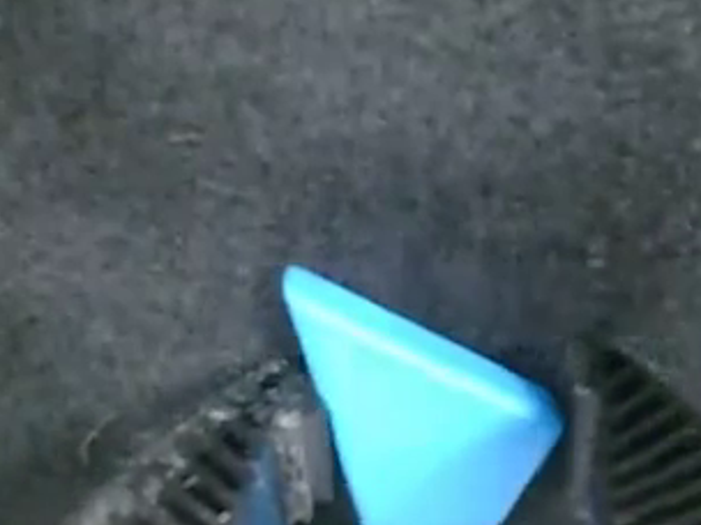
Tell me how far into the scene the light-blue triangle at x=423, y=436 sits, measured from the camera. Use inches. About 4.8 in from the camera.
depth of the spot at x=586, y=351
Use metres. Close to 0.125 m.
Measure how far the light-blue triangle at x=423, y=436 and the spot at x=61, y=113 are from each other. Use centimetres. roughly 5.4 cm
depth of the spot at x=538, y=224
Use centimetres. Maybe 11.9 cm.
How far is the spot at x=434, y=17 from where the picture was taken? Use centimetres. That's 10.9 cm.
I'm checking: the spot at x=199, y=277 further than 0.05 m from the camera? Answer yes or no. yes
